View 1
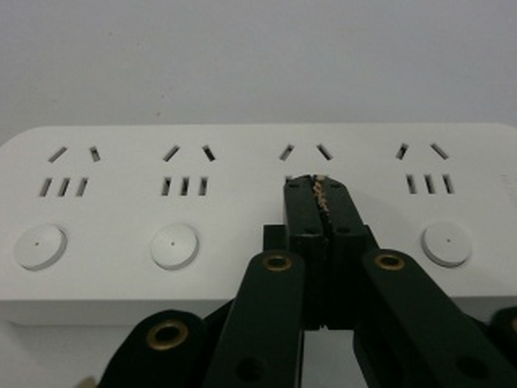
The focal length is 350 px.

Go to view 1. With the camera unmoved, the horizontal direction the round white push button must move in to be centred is left.
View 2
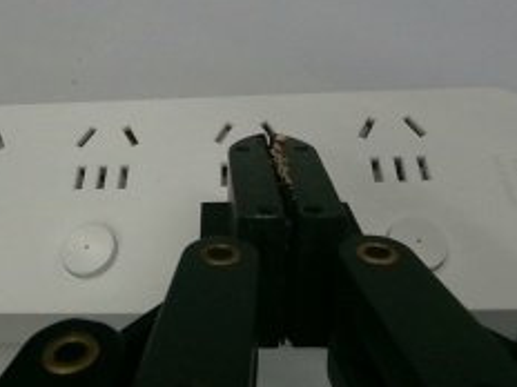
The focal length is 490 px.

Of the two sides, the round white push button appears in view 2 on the left.
